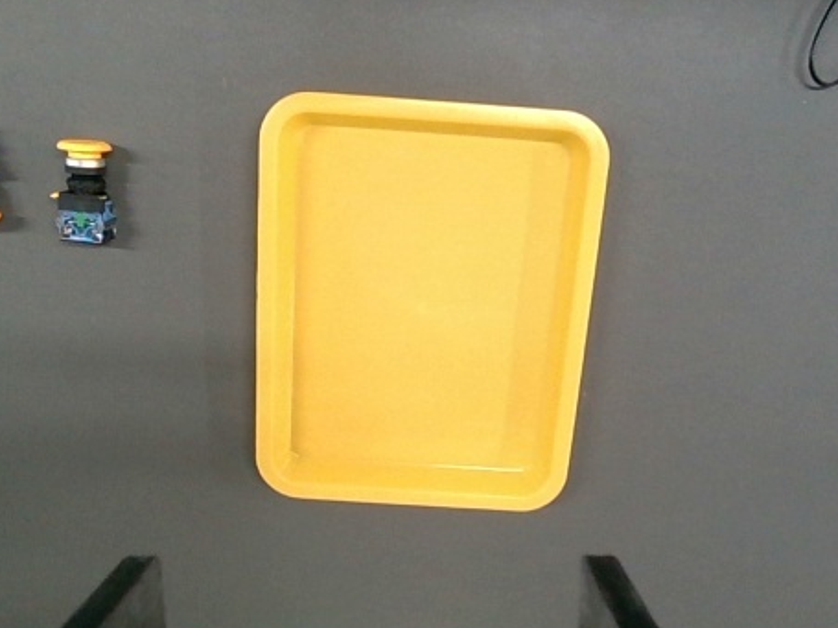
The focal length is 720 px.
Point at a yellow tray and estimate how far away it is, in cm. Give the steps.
Location: (271, 301)
Opposite edges: (408, 503), (438, 102)
Size in the image = √((438 − 408)² + (503 − 102)²) = 402 px
Actual size ≈ 33.1 cm
Distance = focal length × actual size / size in the image = 720 × 33.1 / 402 = 59.3 cm
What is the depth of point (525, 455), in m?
0.629
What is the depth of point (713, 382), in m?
0.613
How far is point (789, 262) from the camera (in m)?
0.586
